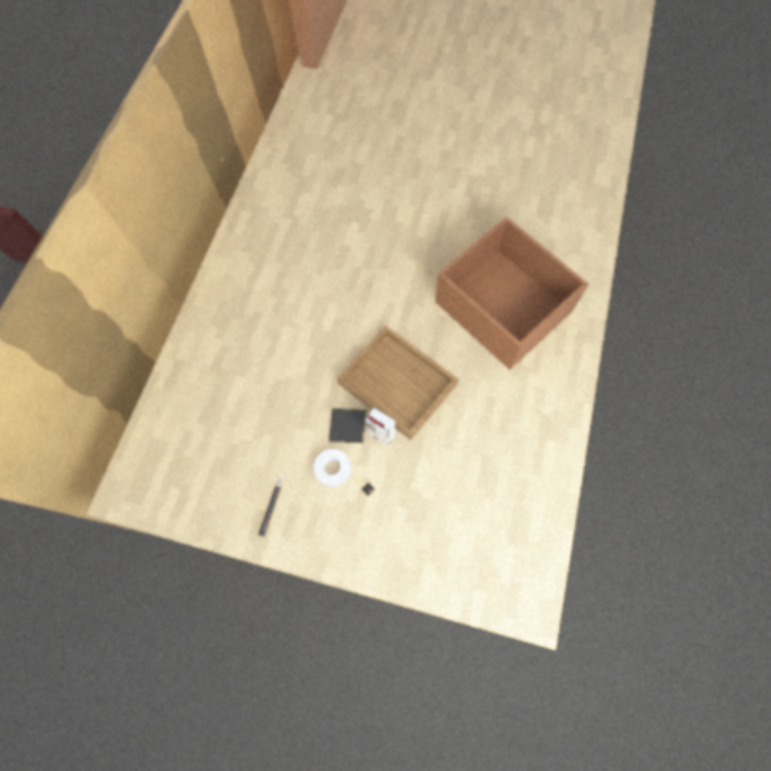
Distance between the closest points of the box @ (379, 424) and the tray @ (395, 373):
1.0 centimeters
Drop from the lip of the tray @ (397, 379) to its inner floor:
1.7 centimeters
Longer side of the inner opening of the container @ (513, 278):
19.1 centimeters
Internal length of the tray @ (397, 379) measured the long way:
16.1 centimeters
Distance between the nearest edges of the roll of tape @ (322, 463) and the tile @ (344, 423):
1.8 centimeters
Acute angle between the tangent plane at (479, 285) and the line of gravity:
90 deg
